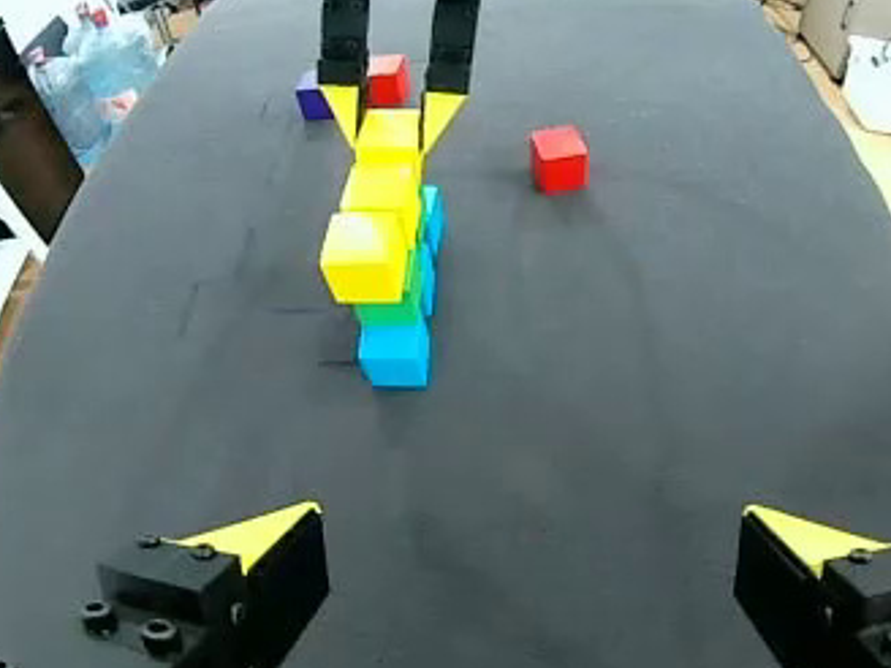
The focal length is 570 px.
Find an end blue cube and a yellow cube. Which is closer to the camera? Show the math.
End blue cube: pixel (389, 348), depth: about 27.5 cm
Yellow cube: pixel (368, 251), depth: about 23.8 cm
Compare the depths: 23.8 < 27.5
Closer to the camera: yellow cube
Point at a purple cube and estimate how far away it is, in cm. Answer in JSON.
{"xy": [313, 115], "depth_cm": 42.8}
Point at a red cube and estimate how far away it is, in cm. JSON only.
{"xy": [560, 150], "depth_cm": 36.0}
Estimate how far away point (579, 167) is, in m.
0.37
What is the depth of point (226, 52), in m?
0.52
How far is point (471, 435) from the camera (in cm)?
28.2
